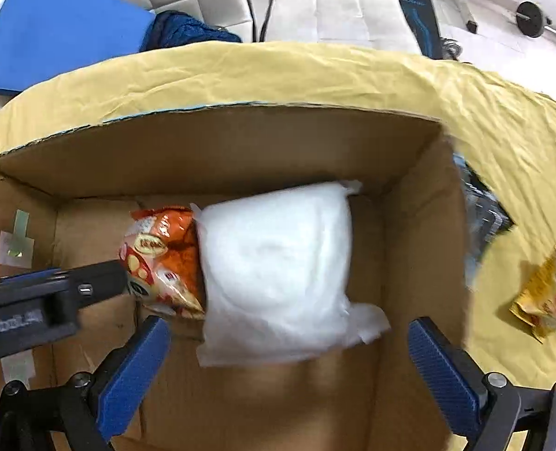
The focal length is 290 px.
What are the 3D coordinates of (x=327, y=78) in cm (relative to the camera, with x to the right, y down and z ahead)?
(4.0, -12.3, 21.3)

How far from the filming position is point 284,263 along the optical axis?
0.140 m

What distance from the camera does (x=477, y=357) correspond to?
17.2 centimetres

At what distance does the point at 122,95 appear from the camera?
0.246m

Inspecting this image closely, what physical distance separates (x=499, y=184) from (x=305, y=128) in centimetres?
19.4

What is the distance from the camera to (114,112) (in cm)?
24.3

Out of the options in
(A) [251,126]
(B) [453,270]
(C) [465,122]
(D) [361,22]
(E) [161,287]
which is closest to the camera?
(B) [453,270]

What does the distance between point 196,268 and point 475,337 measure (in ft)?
0.717

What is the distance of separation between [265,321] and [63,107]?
35.7 cm

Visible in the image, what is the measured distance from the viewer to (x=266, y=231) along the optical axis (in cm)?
14.4

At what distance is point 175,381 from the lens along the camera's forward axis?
18.8cm

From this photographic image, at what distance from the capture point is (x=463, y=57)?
40.29 inches

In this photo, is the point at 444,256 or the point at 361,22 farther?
the point at 361,22

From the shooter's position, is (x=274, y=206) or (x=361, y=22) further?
(x=361, y=22)

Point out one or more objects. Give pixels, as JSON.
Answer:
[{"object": "blue foam mat", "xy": [54, 44]}]

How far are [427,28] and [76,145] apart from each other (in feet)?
4.479

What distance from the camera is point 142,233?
16.0 cm

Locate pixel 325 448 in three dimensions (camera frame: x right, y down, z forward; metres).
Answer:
(0.035, 0.173, 0.168)
